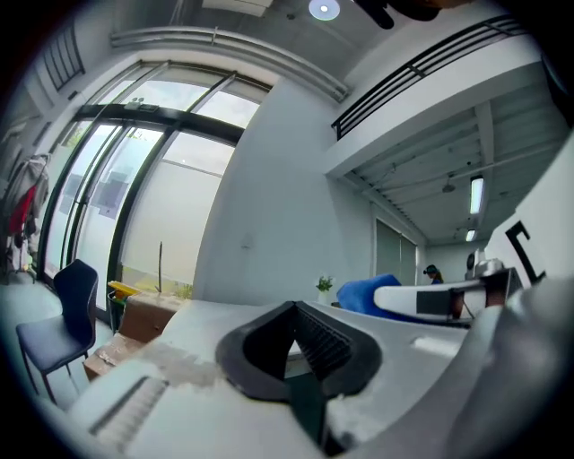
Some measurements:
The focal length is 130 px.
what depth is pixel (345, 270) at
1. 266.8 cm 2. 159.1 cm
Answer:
2.
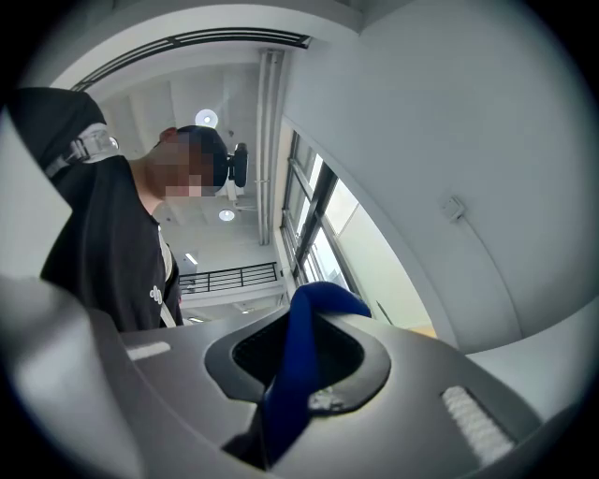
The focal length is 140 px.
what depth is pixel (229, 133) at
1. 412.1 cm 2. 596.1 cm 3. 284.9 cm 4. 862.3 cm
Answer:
3.
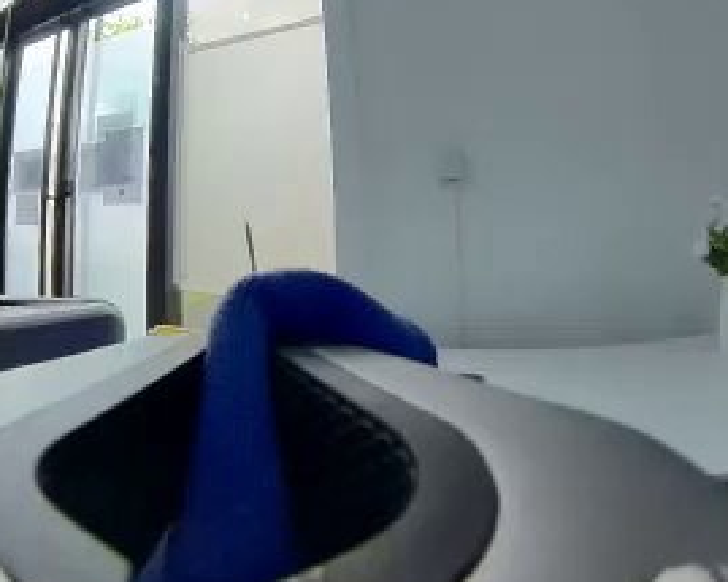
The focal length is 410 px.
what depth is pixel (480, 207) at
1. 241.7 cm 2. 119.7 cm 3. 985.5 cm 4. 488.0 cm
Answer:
2.
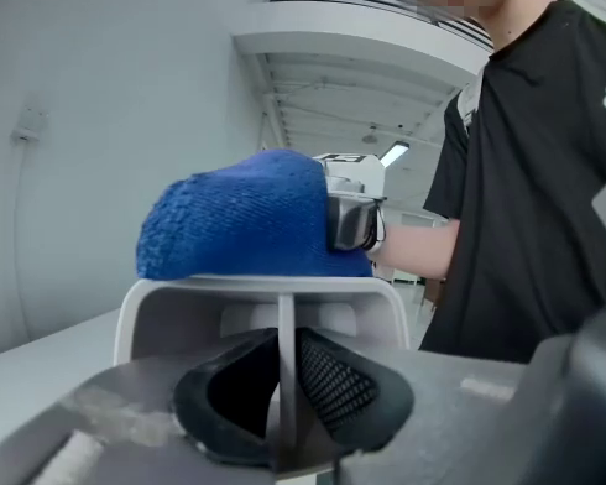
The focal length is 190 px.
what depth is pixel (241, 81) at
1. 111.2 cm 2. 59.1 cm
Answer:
1.
